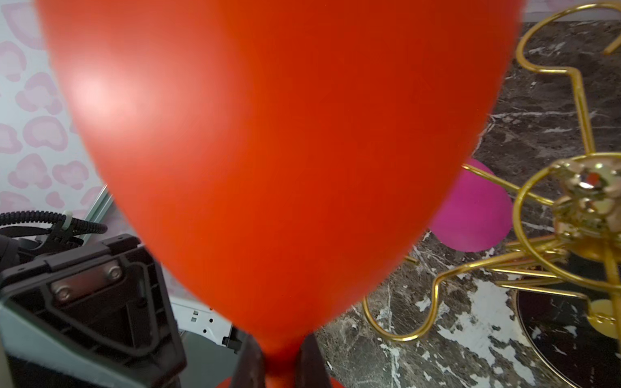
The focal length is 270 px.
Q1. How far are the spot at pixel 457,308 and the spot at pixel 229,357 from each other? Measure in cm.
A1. 36.6 cm

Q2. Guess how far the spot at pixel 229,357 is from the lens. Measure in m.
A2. 0.462 m

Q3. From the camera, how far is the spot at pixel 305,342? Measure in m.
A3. 0.077 m

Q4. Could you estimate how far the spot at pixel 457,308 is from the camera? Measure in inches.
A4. 17.1 in

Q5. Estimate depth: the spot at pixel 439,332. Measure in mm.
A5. 437 mm

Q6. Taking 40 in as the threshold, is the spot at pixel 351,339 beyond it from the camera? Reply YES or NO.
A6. NO

